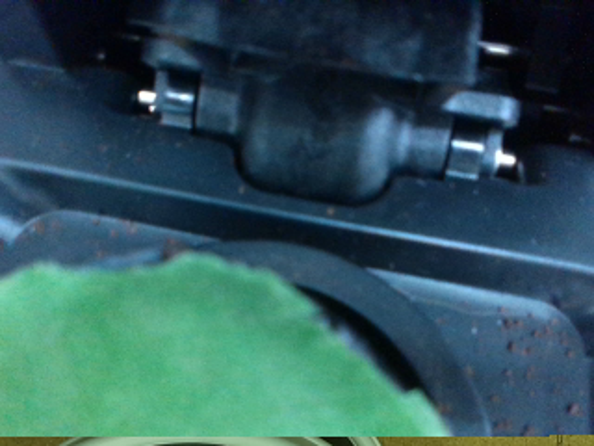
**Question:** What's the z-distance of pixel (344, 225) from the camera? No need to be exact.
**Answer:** Approximately 3 inches.

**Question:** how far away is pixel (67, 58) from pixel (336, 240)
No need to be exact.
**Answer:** Roughly 2 inches in a straight line.

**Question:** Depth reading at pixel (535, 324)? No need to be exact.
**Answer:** Its depth is about 3 inches.

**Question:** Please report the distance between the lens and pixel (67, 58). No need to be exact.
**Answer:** Approximately 4 inches.

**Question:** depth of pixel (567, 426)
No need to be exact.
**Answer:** Looks like 3 inches.

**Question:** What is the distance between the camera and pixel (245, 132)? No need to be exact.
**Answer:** That's 3 inches.

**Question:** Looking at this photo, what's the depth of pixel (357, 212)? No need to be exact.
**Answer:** About 3 inches.

